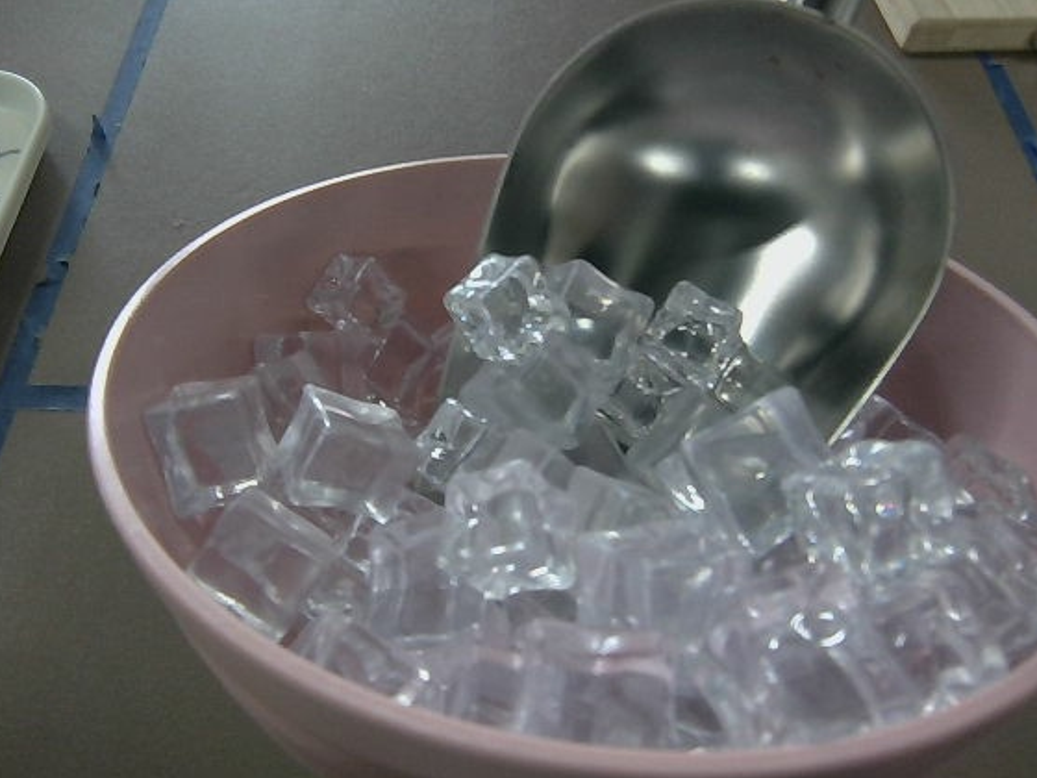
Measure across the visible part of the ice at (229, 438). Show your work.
Actual span ≈ 2.3 cm
Edges: (162, 460), (267, 426)
Apparent span = √((267 − 162)² + (460 − 426)²) = 110 px
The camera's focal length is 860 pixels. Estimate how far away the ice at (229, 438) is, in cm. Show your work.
Distance from the camera = focal length × actual span ÷ apparent span = 860 × 2.3 ÷ 110 = 18.0 cm
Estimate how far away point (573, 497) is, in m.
0.160
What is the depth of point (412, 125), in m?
0.372
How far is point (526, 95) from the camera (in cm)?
38.5
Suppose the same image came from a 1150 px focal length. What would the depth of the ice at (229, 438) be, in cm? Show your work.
Distance from the camera = focal length × actual span ÷ apparent span = 1150 × 2.3 ÷ 110 = 24.0 cm
